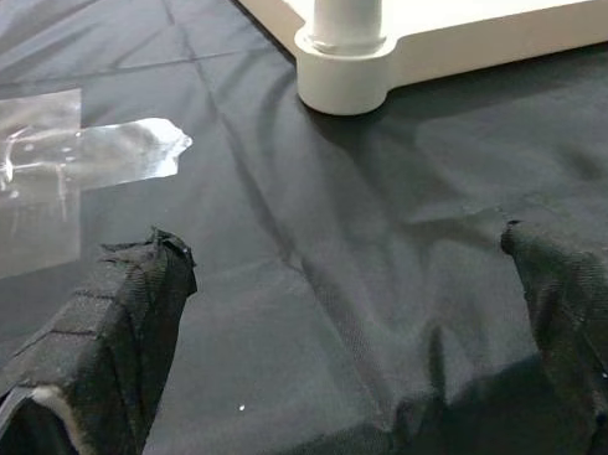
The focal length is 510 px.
What depth does the camera see the spot at pixel 143,327 at?
approx. 3.1 inches
depth from camera for the spot at pixel 319,404
approx. 6.2 inches
In terms of distance to the camera, which is greater: the spot at pixel 166,348 or the spot at pixel 468,259?
the spot at pixel 468,259
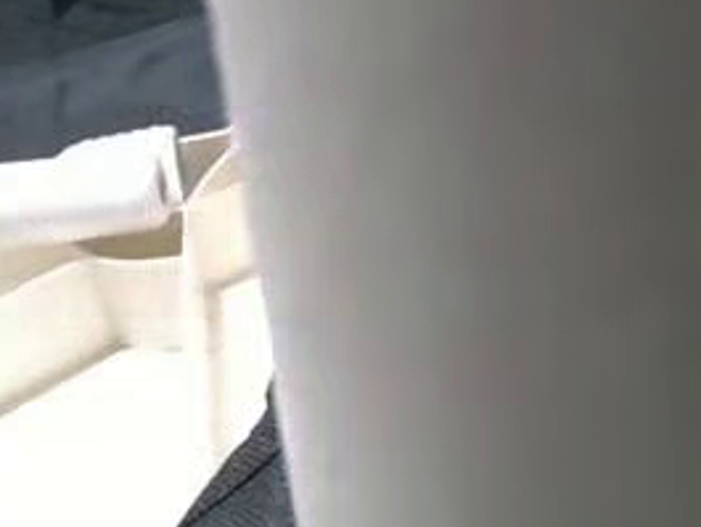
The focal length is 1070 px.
What depth does the camera see the spot at pixel 485,70 at?
approx. 1.8 inches
depth from camera for the spot at pixel 350,162
approx. 2.0 inches
In terms of distance to the camera, which is greater: the spot at pixel 14,427 or the spot at pixel 398,271?
the spot at pixel 14,427
